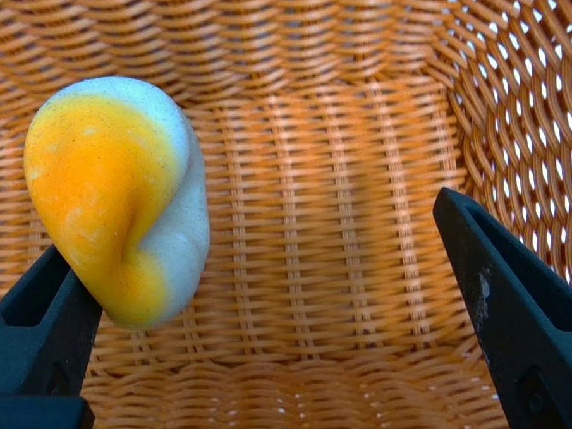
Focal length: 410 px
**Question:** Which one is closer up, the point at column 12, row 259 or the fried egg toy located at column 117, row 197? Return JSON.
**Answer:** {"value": "fried egg toy located at column 117, row 197"}

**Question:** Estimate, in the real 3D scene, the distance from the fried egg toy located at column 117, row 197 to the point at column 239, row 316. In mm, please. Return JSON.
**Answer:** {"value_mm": 110}

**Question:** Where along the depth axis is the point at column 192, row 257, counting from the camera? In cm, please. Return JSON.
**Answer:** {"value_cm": 9.4}

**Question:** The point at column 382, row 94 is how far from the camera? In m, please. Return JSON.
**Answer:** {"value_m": 0.188}

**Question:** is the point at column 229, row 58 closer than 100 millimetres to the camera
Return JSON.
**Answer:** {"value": false}

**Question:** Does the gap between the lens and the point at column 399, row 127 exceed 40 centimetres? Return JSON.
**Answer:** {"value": false}

